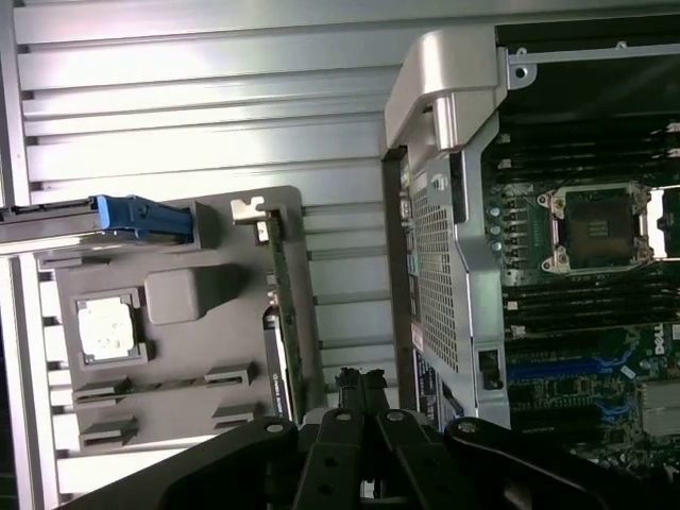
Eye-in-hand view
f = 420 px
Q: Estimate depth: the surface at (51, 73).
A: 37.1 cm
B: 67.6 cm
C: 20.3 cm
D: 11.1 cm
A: A
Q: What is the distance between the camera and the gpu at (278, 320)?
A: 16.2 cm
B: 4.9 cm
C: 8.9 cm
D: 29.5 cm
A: D
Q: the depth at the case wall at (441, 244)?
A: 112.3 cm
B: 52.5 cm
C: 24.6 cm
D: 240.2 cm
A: C
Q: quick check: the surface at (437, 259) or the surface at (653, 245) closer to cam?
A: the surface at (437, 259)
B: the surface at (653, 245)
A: A
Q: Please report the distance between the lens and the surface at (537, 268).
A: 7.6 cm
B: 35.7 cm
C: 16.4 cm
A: B
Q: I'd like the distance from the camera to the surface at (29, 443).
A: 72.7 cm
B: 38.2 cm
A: B
